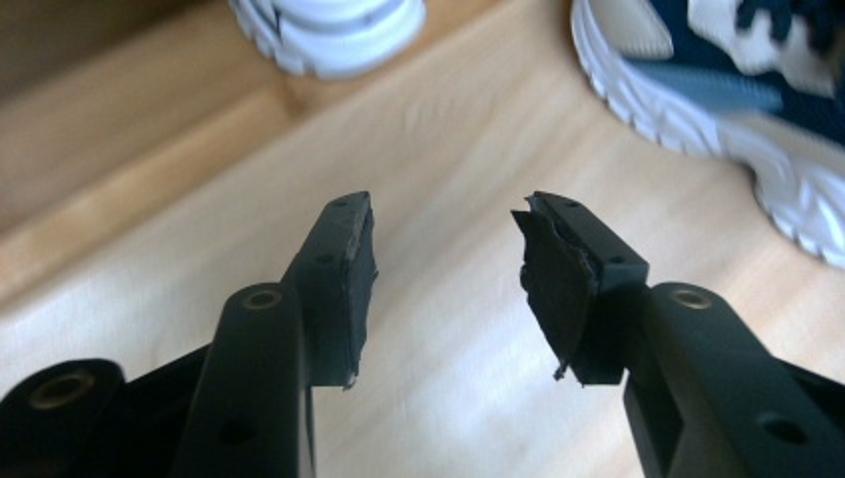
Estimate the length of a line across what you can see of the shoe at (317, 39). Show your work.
Actual size ~ 7.0 cm
Edges: (256, 39), (411, 39)
Size in pixels = 411 - 256 = 155 px
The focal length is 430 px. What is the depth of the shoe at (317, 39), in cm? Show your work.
Depth = focal length * actual size / size in pixels = 430 * 7.0 / 155 = 19.4 cm
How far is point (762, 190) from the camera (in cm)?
22.8
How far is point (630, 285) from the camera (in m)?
0.080
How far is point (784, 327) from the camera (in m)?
0.222
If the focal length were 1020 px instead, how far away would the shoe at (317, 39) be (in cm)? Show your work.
Depth = focal length * actual size / size in pixels = 1020 * 7.0 / 155 = 46.1 cm
